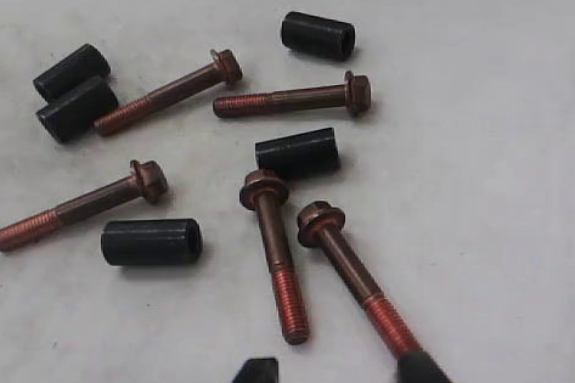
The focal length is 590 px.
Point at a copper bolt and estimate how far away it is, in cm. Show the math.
Pixel: (225, 69)
Opposite edges: (112, 111), (236, 62)
Size in the image = sqrt((236 - 112)^2 + (111 - 62)^2) = 133 px
Real size ≈ 6.2 cm
Depth = focal length * real size / size in the image = 590 * 6.2 / 133 = 27.5 cm
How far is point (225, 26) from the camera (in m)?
0.32
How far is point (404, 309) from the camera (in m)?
0.21
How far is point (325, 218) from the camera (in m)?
0.22
